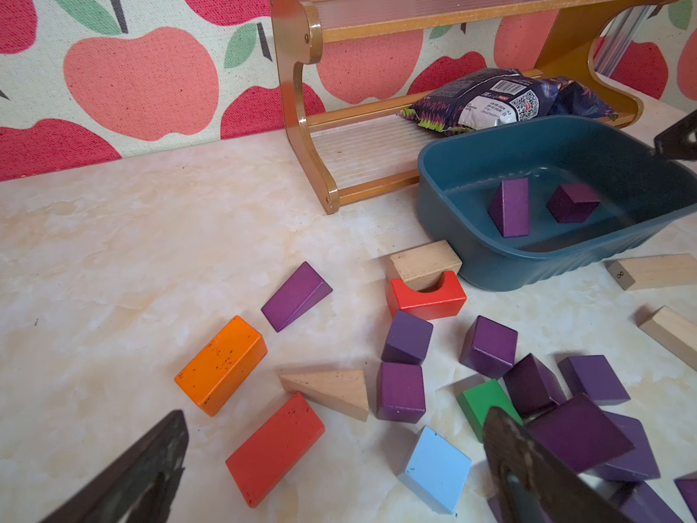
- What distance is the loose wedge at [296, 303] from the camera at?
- 25.7 centimeters
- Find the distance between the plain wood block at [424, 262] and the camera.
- 26.9 centimeters
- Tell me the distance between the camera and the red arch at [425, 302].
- 24.6 centimeters
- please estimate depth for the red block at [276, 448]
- 19.0 centimeters
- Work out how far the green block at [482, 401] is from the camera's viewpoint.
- 21.5 centimeters
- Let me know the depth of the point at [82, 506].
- 5.9 centimeters
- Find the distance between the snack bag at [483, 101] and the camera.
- 36.9 centimeters
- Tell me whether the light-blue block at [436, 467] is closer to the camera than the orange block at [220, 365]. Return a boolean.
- true
